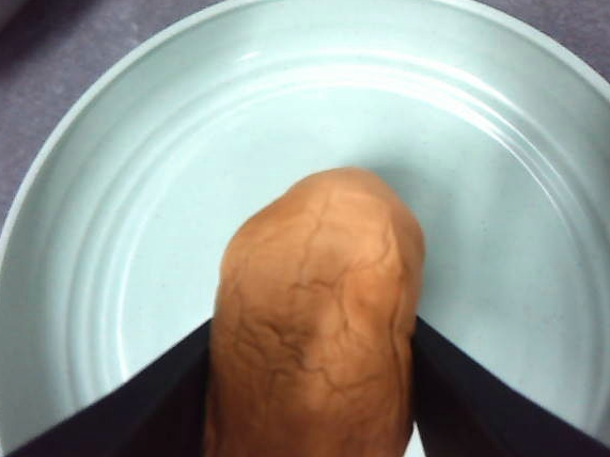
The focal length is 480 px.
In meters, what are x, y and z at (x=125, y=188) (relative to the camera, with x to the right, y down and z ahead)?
(-0.060, -0.013, 0.162)

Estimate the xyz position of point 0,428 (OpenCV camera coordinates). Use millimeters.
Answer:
(-88, 58, 142)

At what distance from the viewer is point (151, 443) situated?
0.265 feet

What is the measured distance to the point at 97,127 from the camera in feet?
0.502

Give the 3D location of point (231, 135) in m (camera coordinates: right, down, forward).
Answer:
(-0.025, -0.031, 0.161)

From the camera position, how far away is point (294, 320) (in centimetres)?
9.8

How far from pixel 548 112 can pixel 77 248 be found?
15.0 centimetres

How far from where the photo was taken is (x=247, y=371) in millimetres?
99

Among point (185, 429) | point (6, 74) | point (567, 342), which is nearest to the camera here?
point (185, 429)

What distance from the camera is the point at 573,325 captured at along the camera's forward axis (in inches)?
5.43

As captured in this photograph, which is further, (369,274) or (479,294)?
(479,294)

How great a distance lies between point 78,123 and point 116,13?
0.192 feet

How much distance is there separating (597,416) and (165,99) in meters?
0.158

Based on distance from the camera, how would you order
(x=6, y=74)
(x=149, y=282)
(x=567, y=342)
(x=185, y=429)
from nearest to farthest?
(x=185, y=429)
(x=567, y=342)
(x=149, y=282)
(x=6, y=74)

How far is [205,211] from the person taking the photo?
6.35 inches

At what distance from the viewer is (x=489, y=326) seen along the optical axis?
14.3cm

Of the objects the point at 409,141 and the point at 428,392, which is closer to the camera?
the point at 428,392

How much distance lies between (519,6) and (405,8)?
4.6 centimetres

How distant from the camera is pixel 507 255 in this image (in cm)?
14.3

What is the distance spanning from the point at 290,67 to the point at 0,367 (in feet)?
0.417

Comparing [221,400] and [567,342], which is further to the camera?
[567,342]

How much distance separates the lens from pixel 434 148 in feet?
0.495
